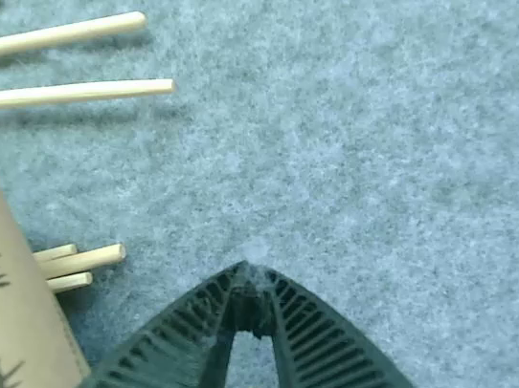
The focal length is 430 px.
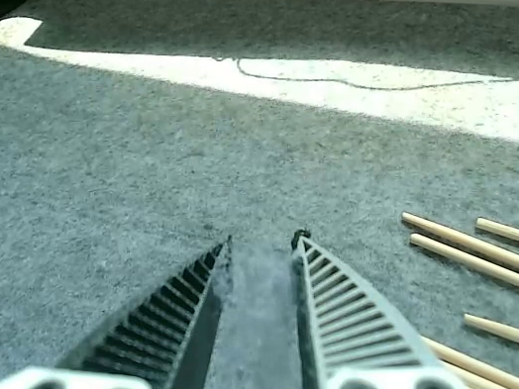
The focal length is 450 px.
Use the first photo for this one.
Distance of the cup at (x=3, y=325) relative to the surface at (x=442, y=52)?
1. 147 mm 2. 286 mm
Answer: 1
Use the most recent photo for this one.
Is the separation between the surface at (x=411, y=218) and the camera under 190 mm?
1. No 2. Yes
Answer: 1
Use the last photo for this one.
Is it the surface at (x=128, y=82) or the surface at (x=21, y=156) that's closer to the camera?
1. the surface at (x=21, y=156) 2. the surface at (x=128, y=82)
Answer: 1
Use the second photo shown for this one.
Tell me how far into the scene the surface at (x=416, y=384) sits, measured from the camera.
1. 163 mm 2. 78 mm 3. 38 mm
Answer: 2
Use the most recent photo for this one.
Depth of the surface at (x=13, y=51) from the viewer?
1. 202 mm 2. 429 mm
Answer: 2
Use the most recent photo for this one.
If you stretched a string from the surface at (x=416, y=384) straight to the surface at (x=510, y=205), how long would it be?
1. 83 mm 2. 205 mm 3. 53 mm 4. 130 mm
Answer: 2
